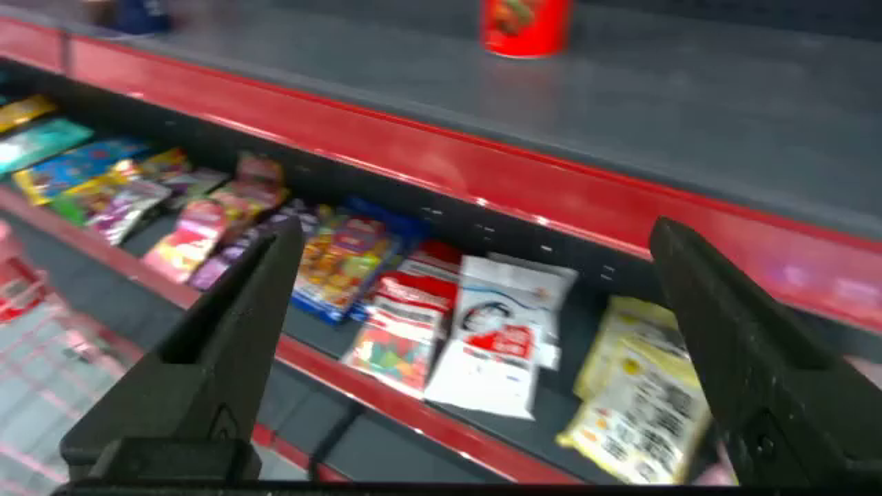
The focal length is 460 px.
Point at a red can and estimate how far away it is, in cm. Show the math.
Pixel: (525, 22)
Endpoints: (483, 28), (567, 28)
Apparent span = 567 − 483 = 84 px
Physical span ≈ 6.7 cm
Distance from the camera = focal length × physical span ÷ apparent span = 460 × 6.7 ÷ 84 = 36.7 cm
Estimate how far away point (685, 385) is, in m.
0.58
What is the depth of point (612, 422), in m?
0.55
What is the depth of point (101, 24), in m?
0.38
